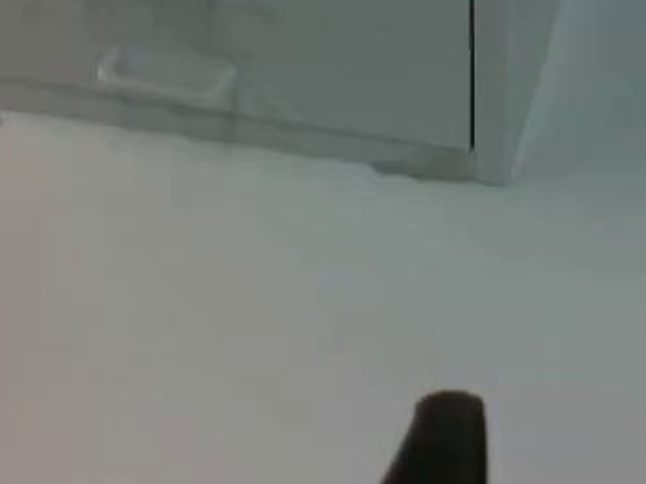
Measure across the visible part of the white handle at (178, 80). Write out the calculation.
True size ≈ 7.3 cm
Opposite edges: (98, 69), (234, 88)
Size in the image = √((234 − 98)² + (88 − 69)²) = 137 px
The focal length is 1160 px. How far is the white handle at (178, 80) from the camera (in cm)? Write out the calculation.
Distance from the camera = focal length × true size / size in the image = 1160 × 7.3 / 137 = 61.8 cm
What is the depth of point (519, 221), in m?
0.60
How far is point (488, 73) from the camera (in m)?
0.56
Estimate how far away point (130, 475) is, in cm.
49.0
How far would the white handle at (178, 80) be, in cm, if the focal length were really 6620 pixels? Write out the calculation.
Distance from the camera = focal length × true size / size in the image = 6620 × 7.3 / 137 = 352.7 cm
